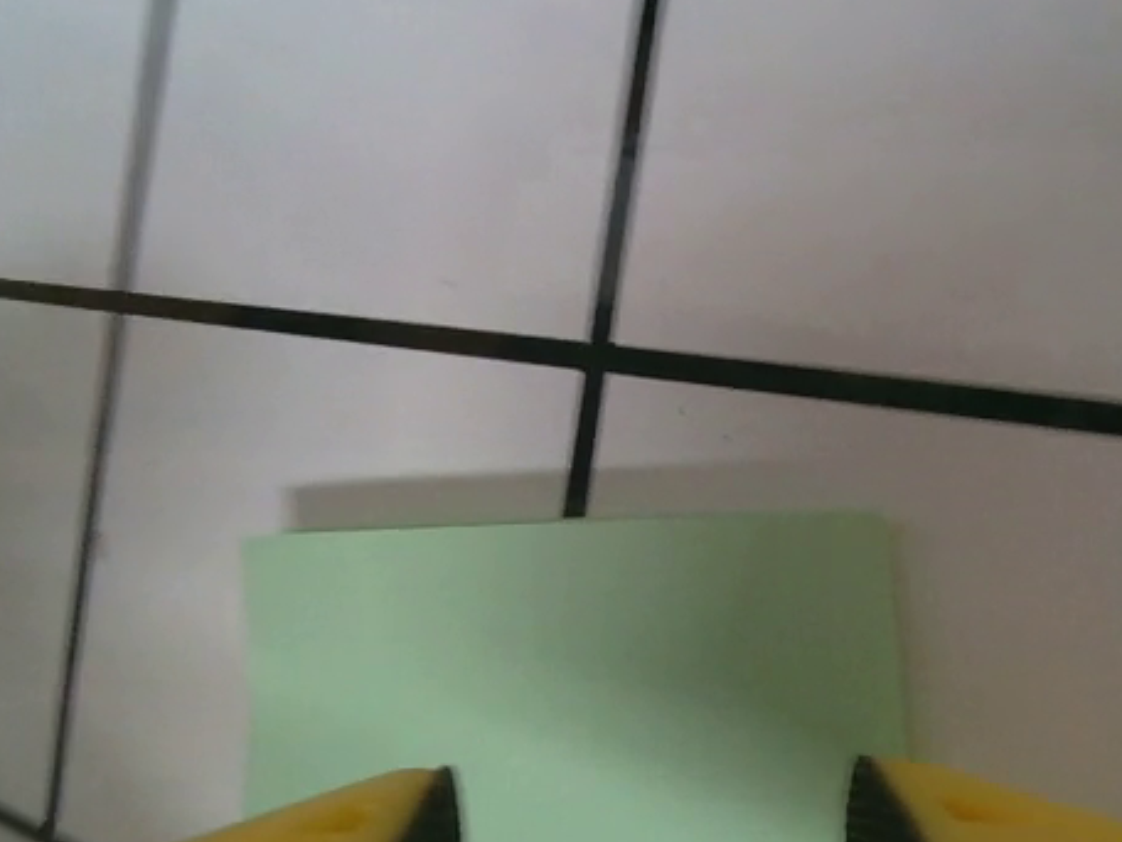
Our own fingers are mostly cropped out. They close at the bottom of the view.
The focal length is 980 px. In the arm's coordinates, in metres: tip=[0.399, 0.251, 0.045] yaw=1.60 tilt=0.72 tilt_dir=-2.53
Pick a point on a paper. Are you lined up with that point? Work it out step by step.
Paper: at (653, 695)
Going straight down, the gripper lands at: (758, 762)
Error right in the picture: about -0.014 m
Error up in the picture: about 0.007 m
Picture right, in the arm's axes = (cos(yaw), sin(yaw)) = (cos(1.60), sin(1.60)) = (-0.029, 1.000)
Picture up, in the arm's axes = (-sin(yaw), cos(yaw)) = (-1.000, -0.029)
Move = error right * picture right + error up * picture up = -0.014 * (-0.029, 1.000) + 0.007 * (-1.000, -0.029) = (-0.007, -0.014) m
New position = tip + move = (0.399, 0.251) + (-0.007, -0.014) = (0.392, 0.237) m
Distance to move = sqrt((-0.007)^2 + (-0.014)^2) = 0.016 m
Lined up (within 0.02 m)? 0.016 < 0.02, so yes
